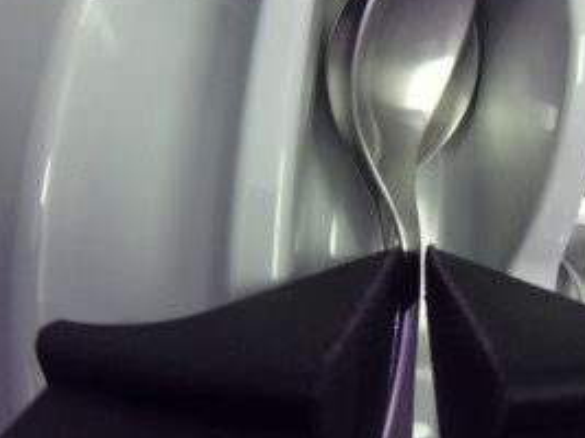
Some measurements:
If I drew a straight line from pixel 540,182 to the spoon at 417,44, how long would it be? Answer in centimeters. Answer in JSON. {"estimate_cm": 4.3}
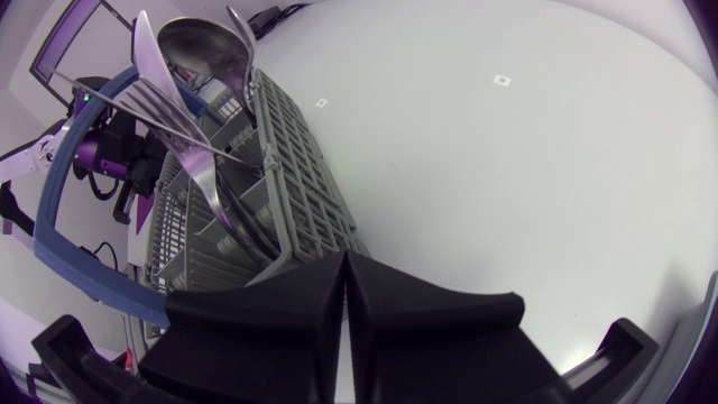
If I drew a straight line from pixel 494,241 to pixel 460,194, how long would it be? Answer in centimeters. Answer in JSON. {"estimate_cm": 4.7}
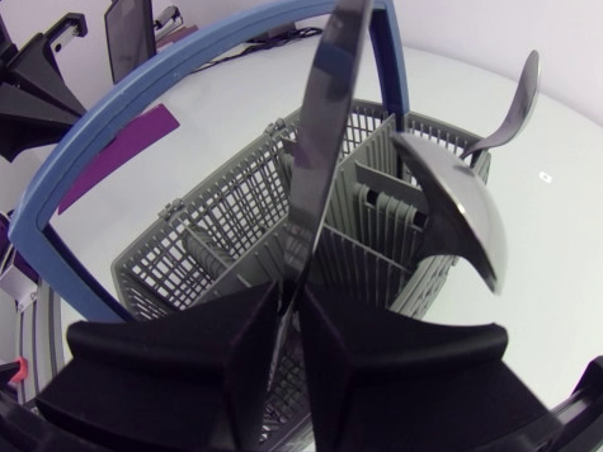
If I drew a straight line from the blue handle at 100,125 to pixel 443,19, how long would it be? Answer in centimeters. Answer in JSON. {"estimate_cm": 69.4}
